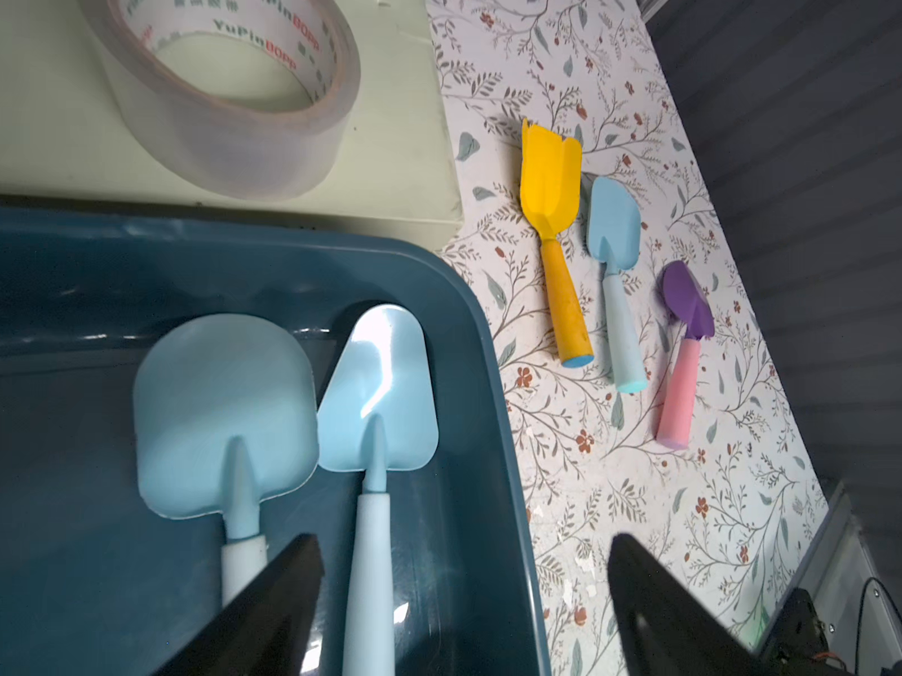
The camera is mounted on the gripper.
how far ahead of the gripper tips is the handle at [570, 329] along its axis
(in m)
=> That'd be 0.201 m.
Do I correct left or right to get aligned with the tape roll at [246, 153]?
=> Easy: left.
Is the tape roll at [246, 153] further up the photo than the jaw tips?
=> Yes.
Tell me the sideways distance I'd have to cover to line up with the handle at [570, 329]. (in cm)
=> About 8.3 cm to the right.
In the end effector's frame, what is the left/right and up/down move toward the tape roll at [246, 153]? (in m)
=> It's 0.089 m to the left and 0.081 m up.
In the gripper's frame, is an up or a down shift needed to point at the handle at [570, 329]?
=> To aim directly at the handle at [570, 329], the end effector must shift, in its own frame, down.
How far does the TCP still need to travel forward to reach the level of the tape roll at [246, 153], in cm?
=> 10.8 cm more.
